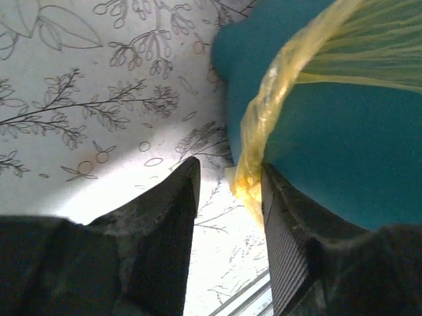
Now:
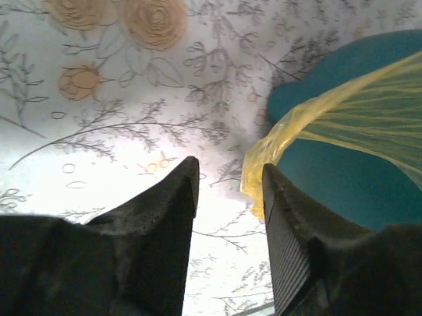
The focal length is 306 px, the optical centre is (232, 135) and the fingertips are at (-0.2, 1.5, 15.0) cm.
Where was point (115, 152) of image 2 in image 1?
[21, 158]
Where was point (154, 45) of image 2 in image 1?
out of view
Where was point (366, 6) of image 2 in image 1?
out of view
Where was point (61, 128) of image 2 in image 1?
out of view
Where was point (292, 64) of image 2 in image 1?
out of view
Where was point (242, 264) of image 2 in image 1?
[226, 246]
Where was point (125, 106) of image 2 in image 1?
[16, 88]
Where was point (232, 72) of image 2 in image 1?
[165, 17]
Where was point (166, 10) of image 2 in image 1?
out of view
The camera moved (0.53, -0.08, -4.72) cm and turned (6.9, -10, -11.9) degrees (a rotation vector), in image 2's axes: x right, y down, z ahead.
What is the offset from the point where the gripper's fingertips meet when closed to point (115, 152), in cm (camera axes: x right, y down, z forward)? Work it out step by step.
Match in image 1: (21, 158)
Lens distortion: small
With the camera's turn undone = (21, 158) rotated by (-6.9, 10, 11.9) degrees = (87, 156)
Shift in x = 87 - 115 = -28 px
Pixels from centre = 87 - 232 = -145 px
Depth = (focal length × move right - pixels from centre × move ahead) / shift = (306 × 0.53 - (-145) × (-4.72)) / (-28) = (162.18 - 684.4) / (-28) = -522.22 / (-28) = 18.7 cm
Right of the camera = (x - centre x) × depth / focal length = (115 - 232) × 18.7 / 306 = -7.2 cm
Down from the camera = (y - centre y) × depth / focal length = (152 - 135) × 18.7 / 306 = 1.0 cm
From the fingertips = (right, down, depth) - fingertips = (-7.2, 1.0, 18.7) - (-0.2, 1.5, 15.0) = (-7.0, -0.5, 3.7) cm
Is that point where the fingertips would close? no
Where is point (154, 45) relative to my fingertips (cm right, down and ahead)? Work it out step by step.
Match in image 1: out of view, so can't triangulate
Depth by eye ≈ 17.6 cm
Right of the camera = (x - centre x) × depth / focal length = (154 - 232) × 17.6 / 306 = -4.5 cm
Down from the camera = (y - centre y) × depth / focal length = (45 - 135) × 17.6 / 306 = -5.2 cm
From the fingertips = (right, down, depth) - fingertips = (-4.5, -5.2, 17.6) - (-0.2, 1.5, 15.0) = (-4.3, -6.7, 2.6) cm
Is that point where the fingertips would close? no
